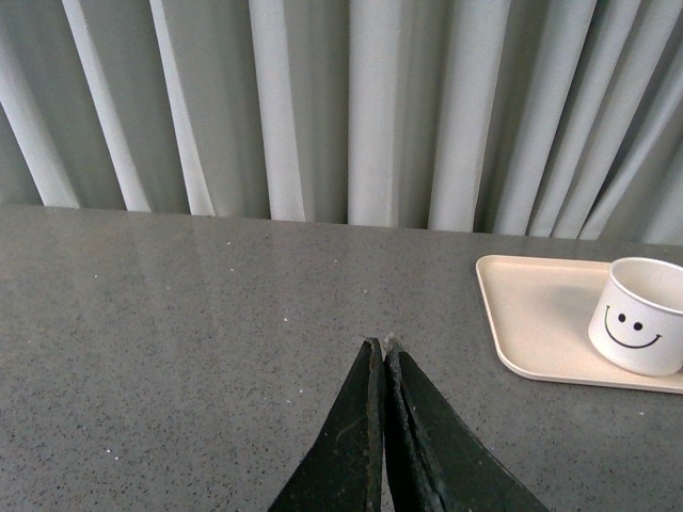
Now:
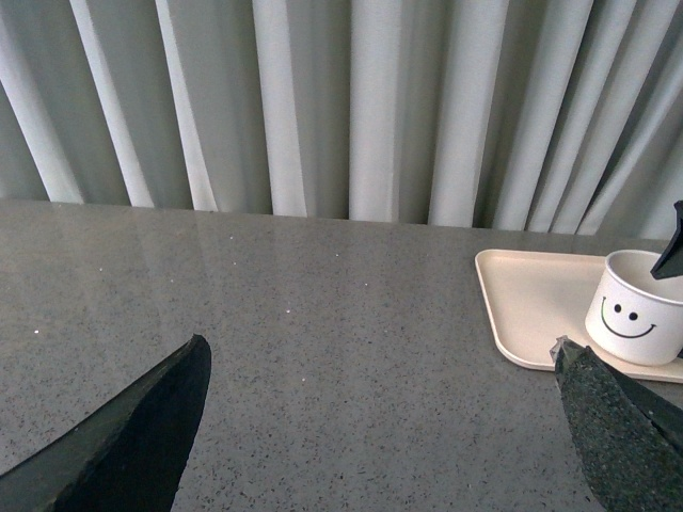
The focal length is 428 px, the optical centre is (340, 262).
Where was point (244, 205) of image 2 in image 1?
[242, 209]
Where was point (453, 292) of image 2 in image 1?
[453, 300]
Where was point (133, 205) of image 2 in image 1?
[129, 209]
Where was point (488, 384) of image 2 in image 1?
[489, 396]
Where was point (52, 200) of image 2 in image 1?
[47, 204]
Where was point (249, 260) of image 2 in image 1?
[246, 267]
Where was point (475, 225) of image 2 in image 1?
[476, 230]
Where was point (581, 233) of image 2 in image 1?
[582, 237]
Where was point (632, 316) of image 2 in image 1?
[636, 326]
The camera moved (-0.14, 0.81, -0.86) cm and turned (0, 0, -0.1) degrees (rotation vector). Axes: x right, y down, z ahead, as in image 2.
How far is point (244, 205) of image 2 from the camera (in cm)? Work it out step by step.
In image 1: (242, 209)
Lens distortion: small
With the camera's turn undone = (242, 209) rotated by (0, 0, 0.1) degrees = (242, 209)
Shift in y = 209 − 205 = 4 px, too small to triangulate
Estimated depth ≈ 75.2 cm
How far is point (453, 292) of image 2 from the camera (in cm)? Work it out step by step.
In image 1: (453, 300)
Lens distortion: small
With the camera's turn undone = (453, 300) rotated by (0, 0, 0.1) degrees = (453, 300)
Shift in y = 300 − 292 = 8 px, too small to triangulate
Estimated depth ≈ 52.9 cm
